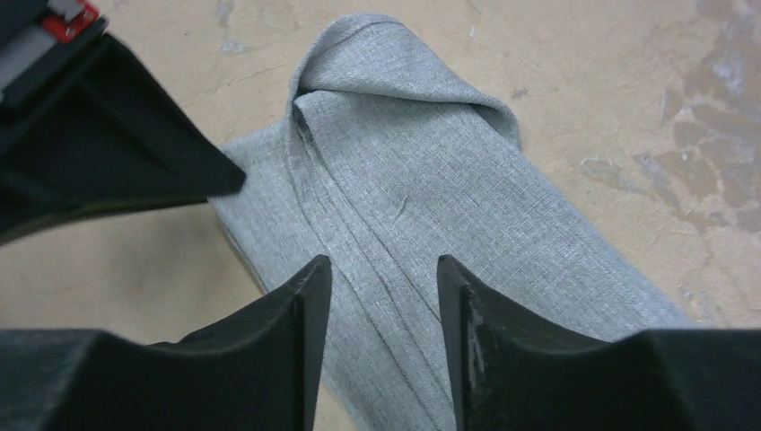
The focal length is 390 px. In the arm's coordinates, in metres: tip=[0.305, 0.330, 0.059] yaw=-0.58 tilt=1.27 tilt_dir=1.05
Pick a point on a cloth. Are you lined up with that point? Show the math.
Cloth: pixel (395, 181)
Going straight down, the gripper lands at: (398, 282)
Offset right in the picture ~ -0.001 m
Offset up in the picture ~ 0.052 m
Picture right, in the arm's axes = (cos(yaw), sin(yaw)) = (cos(-0.58), sin(-0.58)) = (0.836, -0.548)
Picture up, in the arm's axes = (-sin(yaw), cos(yaw)) = (0.548, 0.836)
Move = offset right * picture right + offset up * picture up = -0.001 * (0.836, -0.548) + 0.052 * (0.548, 0.836) = (0.028, 0.044) m
New position = tip + move = (0.305, 0.330) + (0.028, 0.044) = (0.333, 0.374) m
Distance to move = sqrt(0.028**2 + 0.044**2) = 0.052 m
Lined up (within 0.02 m)? 0.052 >= 0.02, so no
